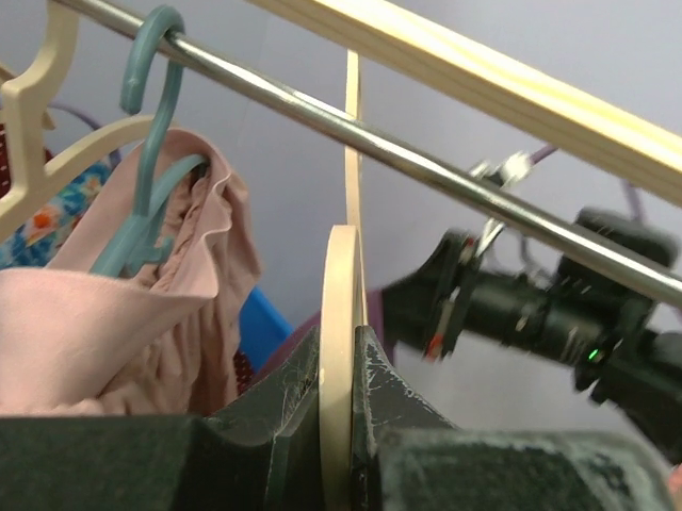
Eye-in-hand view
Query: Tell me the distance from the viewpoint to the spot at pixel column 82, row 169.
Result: 0.261 metres
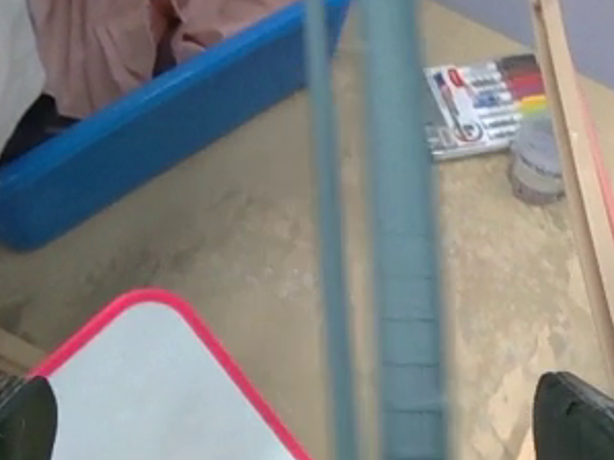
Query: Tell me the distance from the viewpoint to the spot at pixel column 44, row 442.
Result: 0.145 metres
